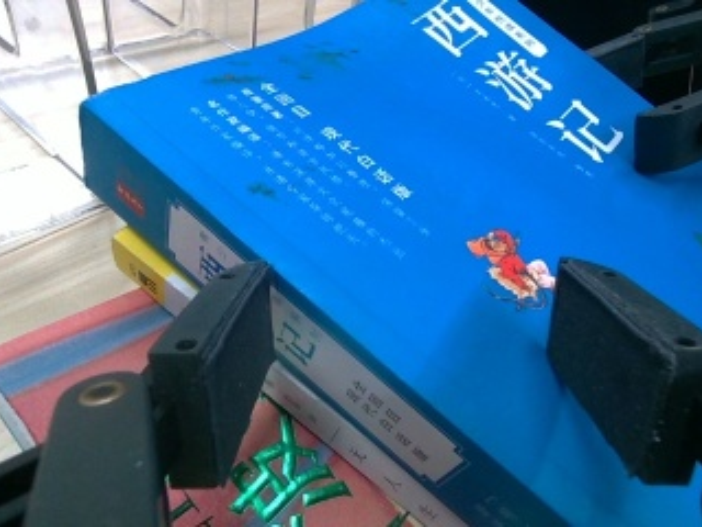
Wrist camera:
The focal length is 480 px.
Input: Quick one: the spot at (593, 413) nearer the lens than the red book at (42, 380)? Return JSON.
Output: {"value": true}
Input: Is the spot at (542, 244) in excess of 30cm from the lens? Return JSON.
Output: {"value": false}
Input: camera to the spot at (343, 132) longer than camera to the spot at (312, 255)? Return JSON.
Output: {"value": true}
Input: Kindly provide the distance between the spot at (542, 244) and the red book at (42, 380). In cm, please. Return JSON.
Output: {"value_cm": 12.7}
Input: Measure how far the spot at (312, 255) and the spot at (593, 413) are from each other. In cm, please. Return JSON.
Output: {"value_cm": 5.8}
Input: I want to know how far the spot at (12, 389) is from the camera. In cm, please. Return JSON.
Output: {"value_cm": 11.0}
Input: Give me the depth of the spot at (619, 446). In cm, please. Return JSON.
Output: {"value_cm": 7.0}
Input: How far is the spot at (343, 132) from the spot at (619, 446) (cm)? Return JSON.
Output: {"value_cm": 9.5}
